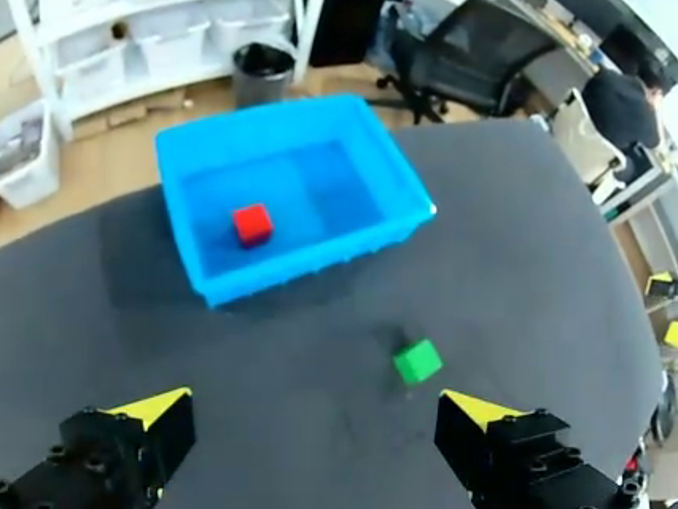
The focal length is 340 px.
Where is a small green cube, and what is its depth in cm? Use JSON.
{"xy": [419, 360], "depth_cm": 29.1}
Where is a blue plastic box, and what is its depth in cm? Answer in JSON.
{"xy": [341, 193], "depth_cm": 37.1}
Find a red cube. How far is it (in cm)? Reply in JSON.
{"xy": [253, 223], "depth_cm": 30.2}
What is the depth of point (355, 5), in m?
1.220
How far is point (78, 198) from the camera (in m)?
1.050
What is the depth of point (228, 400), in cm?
27.0
